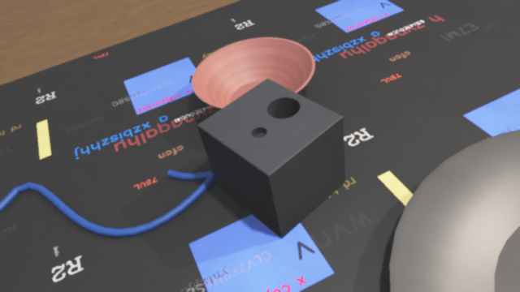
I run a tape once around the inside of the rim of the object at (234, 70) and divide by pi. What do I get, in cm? 9
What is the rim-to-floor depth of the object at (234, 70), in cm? 3
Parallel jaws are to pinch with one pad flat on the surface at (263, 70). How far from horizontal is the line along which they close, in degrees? 44
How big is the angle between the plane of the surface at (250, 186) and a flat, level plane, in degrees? 90
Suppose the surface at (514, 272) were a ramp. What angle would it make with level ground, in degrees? 0
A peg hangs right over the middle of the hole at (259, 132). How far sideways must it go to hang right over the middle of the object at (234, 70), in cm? 11
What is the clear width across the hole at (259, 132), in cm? 1
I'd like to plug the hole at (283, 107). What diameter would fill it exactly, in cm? 2
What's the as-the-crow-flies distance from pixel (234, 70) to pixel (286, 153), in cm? 17
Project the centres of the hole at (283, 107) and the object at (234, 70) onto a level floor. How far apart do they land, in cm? 9
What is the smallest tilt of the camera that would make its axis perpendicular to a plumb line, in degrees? 43
